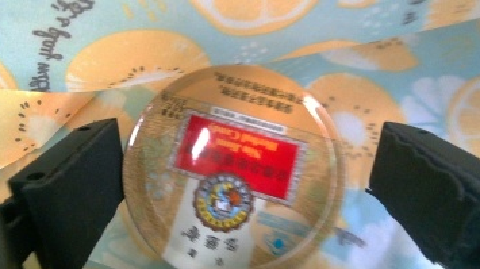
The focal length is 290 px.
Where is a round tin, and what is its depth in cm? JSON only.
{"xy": [233, 166], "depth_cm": 9.1}
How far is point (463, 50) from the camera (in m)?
0.12
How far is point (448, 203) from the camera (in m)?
0.07
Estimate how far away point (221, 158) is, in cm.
9.2
